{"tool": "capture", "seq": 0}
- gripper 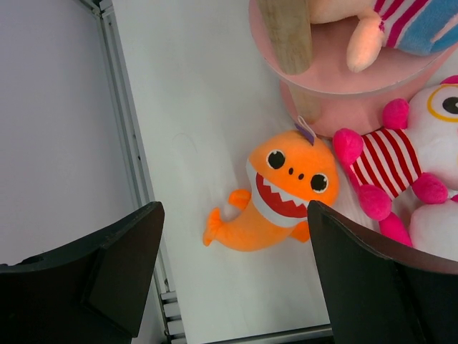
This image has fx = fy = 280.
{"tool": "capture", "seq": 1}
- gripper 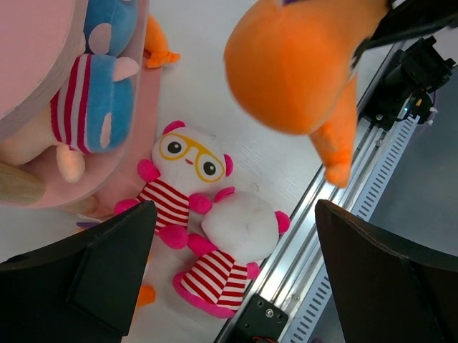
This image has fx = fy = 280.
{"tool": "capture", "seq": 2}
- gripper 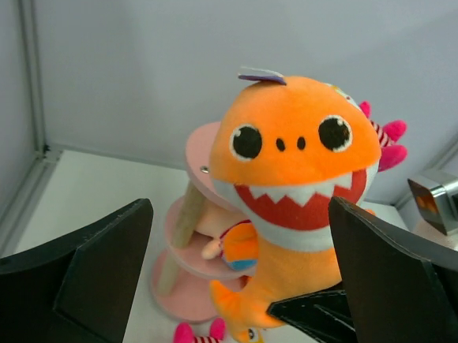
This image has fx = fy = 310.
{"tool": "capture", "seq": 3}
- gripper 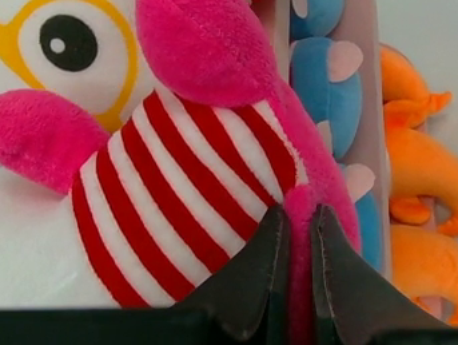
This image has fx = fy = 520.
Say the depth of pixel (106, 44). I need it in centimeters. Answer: The camera sees pixel (106, 44) at a depth of 20.8 centimetres.
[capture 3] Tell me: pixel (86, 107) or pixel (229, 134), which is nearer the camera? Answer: Between pixel (86, 107) and pixel (229, 134), the one closer to the camera is pixel (229, 134).
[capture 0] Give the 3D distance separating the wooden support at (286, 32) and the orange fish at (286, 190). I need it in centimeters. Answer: The distance separating the wooden support at (286, 32) and the orange fish at (286, 190) is roughly 18.9 centimetres.
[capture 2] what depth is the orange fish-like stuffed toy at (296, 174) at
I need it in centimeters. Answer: From where the picture was taken, the orange fish-like stuffed toy at (296, 174) is about 19.0 centimetres away.
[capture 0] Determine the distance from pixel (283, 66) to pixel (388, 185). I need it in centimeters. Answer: The direct distance between pixel (283, 66) and pixel (388, 185) works out to 20.5 centimetres.
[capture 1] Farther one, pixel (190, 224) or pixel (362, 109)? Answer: Checking pixel (190, 224) against pixel (362, 109), the farther from the camera turns out to be pixel (362, 109).
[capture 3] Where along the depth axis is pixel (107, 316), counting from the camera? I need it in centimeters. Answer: Measured from the camera, pixel (107, 316) is 3.6 centimetres away.
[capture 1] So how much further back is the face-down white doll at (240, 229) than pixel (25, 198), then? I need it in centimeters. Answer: With pixel (25, 198) set to zero depth, the face-down white doll at (240, 229) sits at 15.8 centimetres.
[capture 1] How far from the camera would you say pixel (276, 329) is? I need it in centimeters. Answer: Seen from the camera, pixel (276, 329) lies at a depth of 45.9 centimetres.
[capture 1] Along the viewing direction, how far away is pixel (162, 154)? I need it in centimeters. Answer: Along the camera's viewing axis, pixel (162, 154) is 43.1 centimetres out.
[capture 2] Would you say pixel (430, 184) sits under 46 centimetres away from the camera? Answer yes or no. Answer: yes
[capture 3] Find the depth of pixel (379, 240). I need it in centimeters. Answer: The depth of pixel (379, 240) is 32.4 centimetres.
